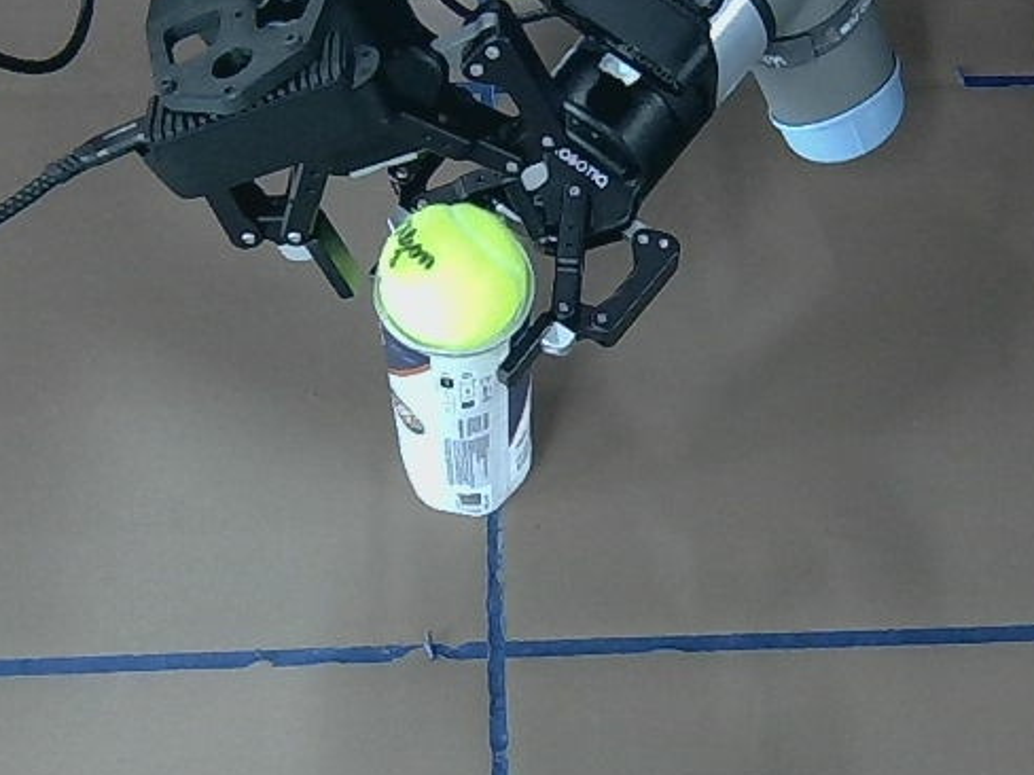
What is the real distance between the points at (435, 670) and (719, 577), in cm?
17.3
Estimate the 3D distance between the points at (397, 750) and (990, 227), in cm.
51.4
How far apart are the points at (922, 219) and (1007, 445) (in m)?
0.167
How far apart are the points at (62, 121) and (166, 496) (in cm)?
28.6
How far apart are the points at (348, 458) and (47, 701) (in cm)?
21.8
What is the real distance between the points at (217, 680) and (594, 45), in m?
0.402
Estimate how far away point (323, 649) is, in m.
0.833
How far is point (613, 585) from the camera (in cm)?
85.1
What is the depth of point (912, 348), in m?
0.926
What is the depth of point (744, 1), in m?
0.711
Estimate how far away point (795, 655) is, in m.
0.842
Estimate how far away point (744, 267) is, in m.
0.946
